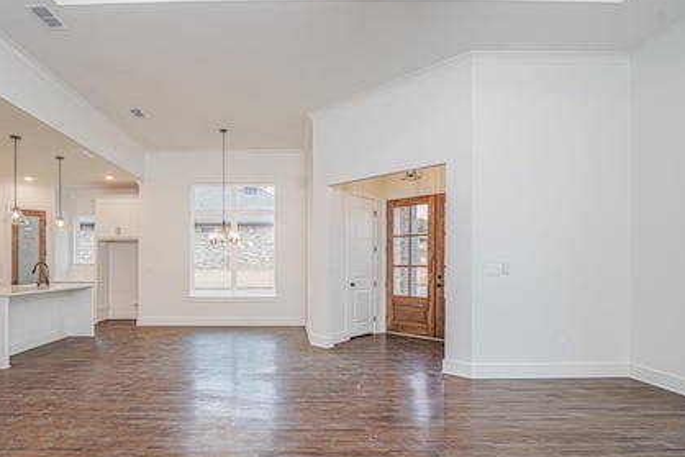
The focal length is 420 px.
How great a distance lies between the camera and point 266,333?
7.04 m

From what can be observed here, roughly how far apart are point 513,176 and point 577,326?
1.77 meters

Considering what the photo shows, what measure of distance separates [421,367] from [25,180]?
8.49m

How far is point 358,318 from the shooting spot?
22.7 ft

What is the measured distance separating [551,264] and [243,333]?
468 centimetres

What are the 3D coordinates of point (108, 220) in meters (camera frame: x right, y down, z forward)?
(-4.96, -0.17, 8.08)

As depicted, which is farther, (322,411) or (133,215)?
(133,215)

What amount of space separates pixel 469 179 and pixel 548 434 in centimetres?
261

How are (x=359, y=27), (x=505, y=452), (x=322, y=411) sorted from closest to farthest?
(x=505, y=452), (x=322, y=411), (x=359, y=27)

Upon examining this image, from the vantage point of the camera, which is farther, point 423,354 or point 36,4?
point 423,354

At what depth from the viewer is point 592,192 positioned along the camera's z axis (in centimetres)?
505

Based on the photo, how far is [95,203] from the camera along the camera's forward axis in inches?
316

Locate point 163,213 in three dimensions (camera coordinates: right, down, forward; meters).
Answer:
(-3.65, -0.29, 7.88)

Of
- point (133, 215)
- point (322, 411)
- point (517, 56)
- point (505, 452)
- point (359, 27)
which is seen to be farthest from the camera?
point (133, 215)

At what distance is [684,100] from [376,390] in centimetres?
398

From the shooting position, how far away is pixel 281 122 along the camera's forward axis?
21.6 ft

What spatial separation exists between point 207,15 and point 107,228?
614cm

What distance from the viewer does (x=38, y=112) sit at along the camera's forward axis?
4.23m

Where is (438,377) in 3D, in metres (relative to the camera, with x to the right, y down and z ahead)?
(0.99, 1.64, 4.69)

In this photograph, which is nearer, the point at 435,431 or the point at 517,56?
the point at 435,431

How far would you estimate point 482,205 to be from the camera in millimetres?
4873

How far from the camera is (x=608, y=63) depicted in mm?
5137

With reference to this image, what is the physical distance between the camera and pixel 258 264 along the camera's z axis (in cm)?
812
